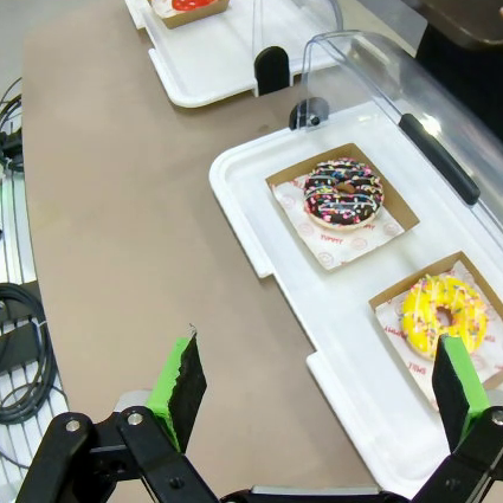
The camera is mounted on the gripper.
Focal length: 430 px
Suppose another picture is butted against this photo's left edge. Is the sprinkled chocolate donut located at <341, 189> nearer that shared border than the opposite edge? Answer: No.
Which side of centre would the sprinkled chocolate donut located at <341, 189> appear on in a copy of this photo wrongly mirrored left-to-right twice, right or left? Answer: Right.
